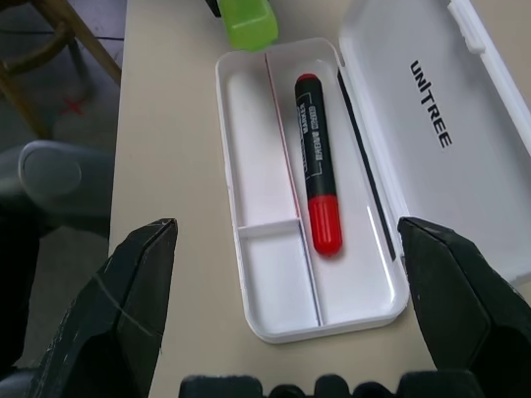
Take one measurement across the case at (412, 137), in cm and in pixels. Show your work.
Real span: about 15.5 cm
Endpoints: (229, 194), (524, 104)
Span in the image = sqrt((524 - 229)^2 + (194 - 104)^2) = 308 px
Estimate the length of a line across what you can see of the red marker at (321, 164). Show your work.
Real span: about 1.6 cm
Endpoints: (304, 167), (331, 163)
Span in the image = sqrt((331 - 304)^2 + (167 - 163)^2) = 27 px
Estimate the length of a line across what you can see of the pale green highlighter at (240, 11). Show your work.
Real span: about 2.6 cm
Endpoints: (223, 17), (268, 2)
Span in the image = sqrt((268 - 223)^2 + (17 - 2)^2) = 47 px
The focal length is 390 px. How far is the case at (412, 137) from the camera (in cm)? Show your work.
Depth = focal length * real span / span in the image = 390 * 15.5 / 308 = 19.6 cm
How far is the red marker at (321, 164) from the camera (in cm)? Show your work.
Depth = focal length * real span / span in the image = 390 * 1.6 / 27 = 23.1 cm
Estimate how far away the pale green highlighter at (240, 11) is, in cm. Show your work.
Depth = focal length * real span / span in the image = 390 * 2.6 / 47 = 21.6 cm
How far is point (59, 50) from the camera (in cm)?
111.6
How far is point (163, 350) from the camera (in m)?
0.209
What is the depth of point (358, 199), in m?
0.233
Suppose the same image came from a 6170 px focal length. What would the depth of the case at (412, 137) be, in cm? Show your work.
Depth = focal length * real span / span in the image = 6170 * 15.5 / 308 = 310.5 cm
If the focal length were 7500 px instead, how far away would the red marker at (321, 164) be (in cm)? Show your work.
Depth = focal length * real span / span in the image = 7500 * 1.6 / 27 = 444.4 cm
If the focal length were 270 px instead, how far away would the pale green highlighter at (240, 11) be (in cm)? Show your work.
Depth = focal length * real span / span in the image = 270 * 2.6 / 47 = 14.9 cm
